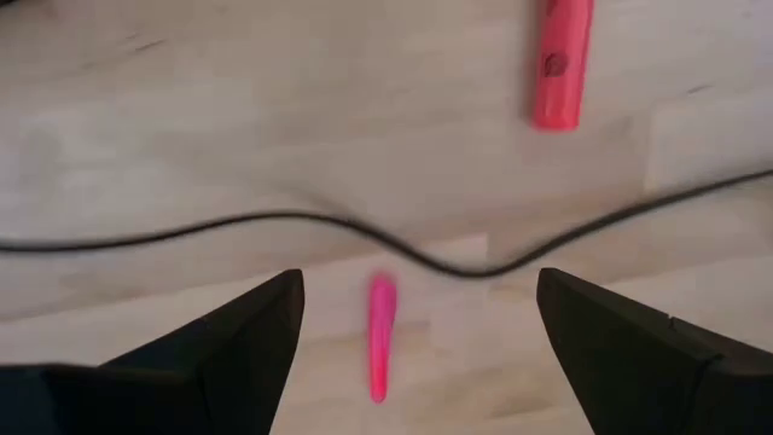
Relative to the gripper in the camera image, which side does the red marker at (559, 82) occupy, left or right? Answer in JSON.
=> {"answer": "right"}
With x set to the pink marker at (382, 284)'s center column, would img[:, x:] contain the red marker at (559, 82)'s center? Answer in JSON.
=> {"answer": "yes"}
